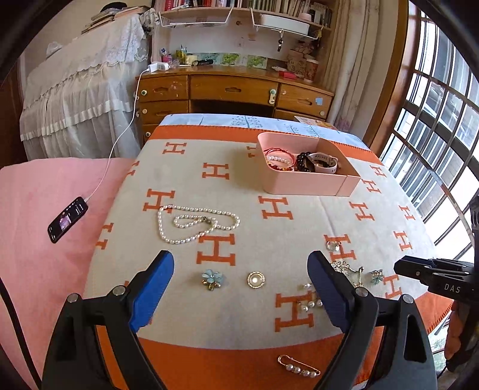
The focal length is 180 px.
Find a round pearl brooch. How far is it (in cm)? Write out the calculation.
Location: (256, 280)
Edges: (247, 284), (264, 275)
Size in pixels = √((264 - 247)² + (284 - 275)²) = 19 px
True size ≈ 2.1 cm
Distance = focal length × true size / size in pixels = 180 × 2.1 / 19 = 19.9 cm
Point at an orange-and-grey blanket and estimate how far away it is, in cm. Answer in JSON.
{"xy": [269, 228], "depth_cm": 24.4}
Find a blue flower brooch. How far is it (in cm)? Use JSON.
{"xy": [212, 279], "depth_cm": 17.6}
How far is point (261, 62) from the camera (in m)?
1.136
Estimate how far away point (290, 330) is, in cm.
15.6
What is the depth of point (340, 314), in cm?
6.0
